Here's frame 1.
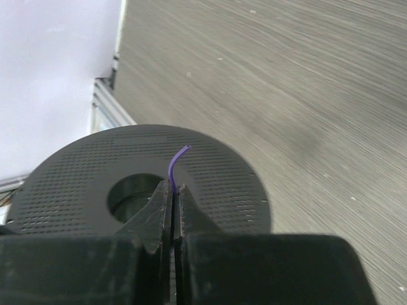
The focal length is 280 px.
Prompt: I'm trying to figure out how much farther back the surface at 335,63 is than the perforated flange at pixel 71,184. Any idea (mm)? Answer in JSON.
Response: {"estimate_mm": 78}

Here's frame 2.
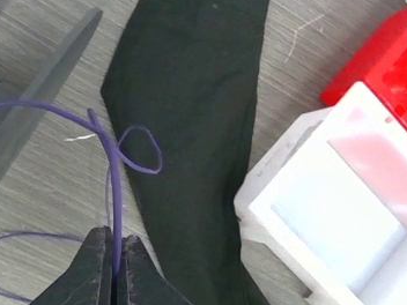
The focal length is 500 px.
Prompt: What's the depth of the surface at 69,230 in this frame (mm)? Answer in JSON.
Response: {"estimate_mm": 368}

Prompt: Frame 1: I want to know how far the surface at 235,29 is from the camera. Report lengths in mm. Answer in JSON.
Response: {"estimate_mm": 359}

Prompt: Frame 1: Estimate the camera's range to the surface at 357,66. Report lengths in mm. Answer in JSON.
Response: {"estimate_mm": 272}

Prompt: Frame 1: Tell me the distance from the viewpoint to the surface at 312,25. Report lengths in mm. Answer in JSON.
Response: {"estimate_mm": 292}

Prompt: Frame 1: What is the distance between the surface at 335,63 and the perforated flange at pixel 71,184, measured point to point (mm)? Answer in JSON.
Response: {"estimate_mm": 271}

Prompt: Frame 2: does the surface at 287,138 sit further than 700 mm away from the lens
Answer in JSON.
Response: {"estimate": false}

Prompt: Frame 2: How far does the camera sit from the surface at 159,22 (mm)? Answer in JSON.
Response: {"estimate_mm": 391}

